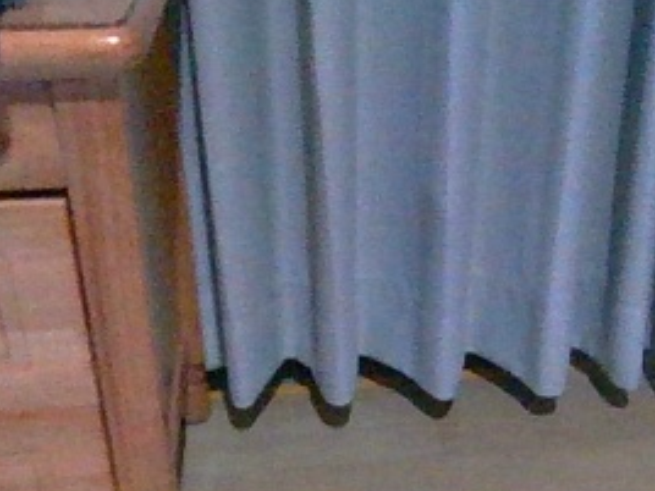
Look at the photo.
For the log: distance between the surface at (57, 177) and the surface at (565, 480)?
Answer: Roughly 694 mm.
Which is at a greater distance from the camera, the surface at (57, 177) or the surface at (338, 108)?
Answer: The surface at (338, 108) is deeper.
does the camera sit more than 3000 mm from the surface at (314, 367)
Write 1 for yes and 0 for no.
Answer: 0
The surface at (314, 367) and the surface at (507, 438): distance?
Answer: Somewhere around 255 mm.
Please tell me the depth of the surface at (507, 438) as seen from the camera.
Answer: Somewhere near 1126 mm.
distance camera the surface at (98, 421)
Answer: It's 661 mm away.
Along the viewing direction, how far away is the surface at (565, 480)?
Answer: It's roughly 1054 mm from the lens.
